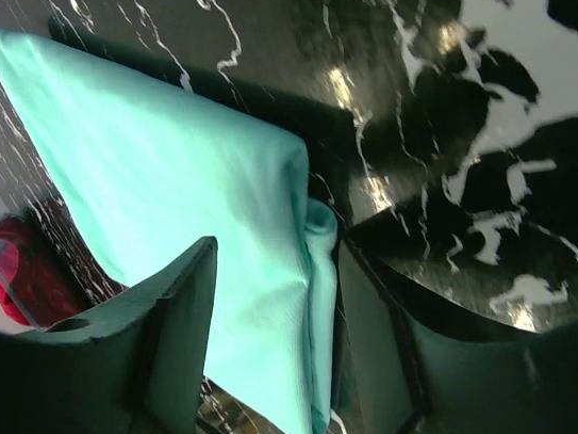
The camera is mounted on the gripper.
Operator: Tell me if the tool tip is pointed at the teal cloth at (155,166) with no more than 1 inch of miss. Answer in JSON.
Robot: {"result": false}
